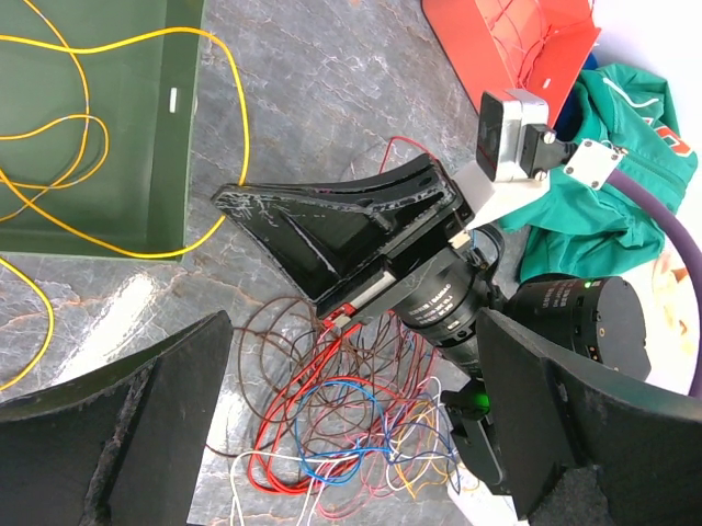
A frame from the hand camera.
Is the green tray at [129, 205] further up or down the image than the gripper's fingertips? Up
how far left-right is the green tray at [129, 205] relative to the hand Left 14.4 centimetres
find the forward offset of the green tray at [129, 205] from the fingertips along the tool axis 12.3 centimetres
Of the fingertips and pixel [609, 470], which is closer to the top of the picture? The fingertips
